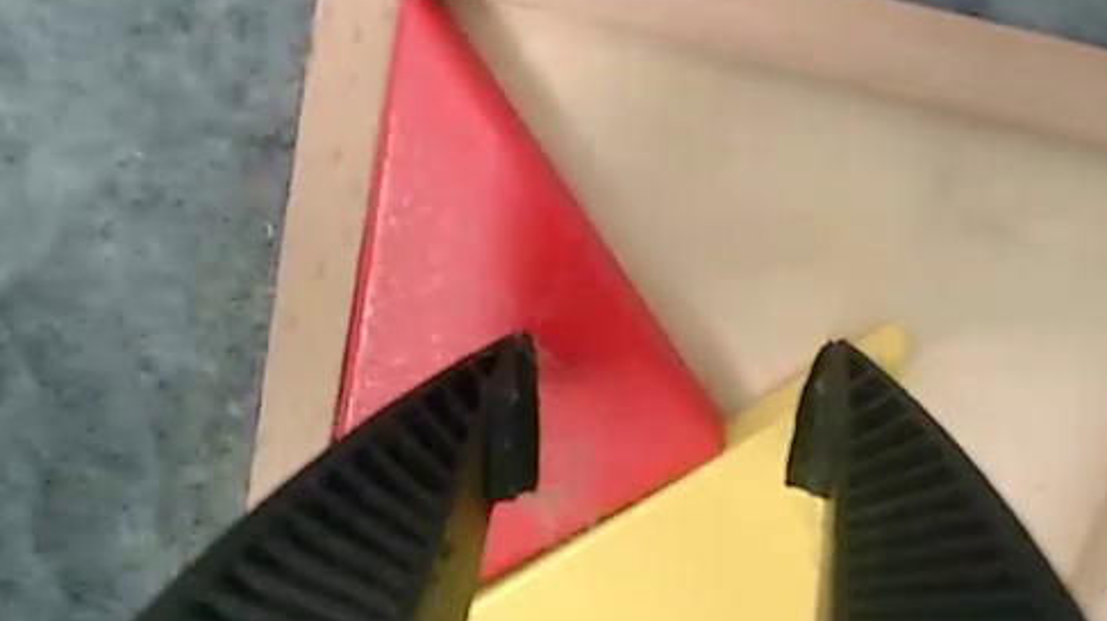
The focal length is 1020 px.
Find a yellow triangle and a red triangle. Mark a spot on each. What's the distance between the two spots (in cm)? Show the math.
Yellow triangle: at (664, 603), depth ≈ 14.2 cm
Red triangle: at (471, 278), depth ≈ 13.2 cm
Gap across the image ≈ 5.2 cm
Depth gap = 14.2 − 13.2 = 1.0 cm
Straight-line distance = √(gap across the image² + depth gap²) = √(5.2² + 1.0²) = 5.3 cm
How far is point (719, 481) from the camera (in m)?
0.136
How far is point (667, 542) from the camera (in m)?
0.140
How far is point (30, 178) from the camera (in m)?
0.136
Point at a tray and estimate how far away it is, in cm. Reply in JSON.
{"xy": [778, 12], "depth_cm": 12.0}
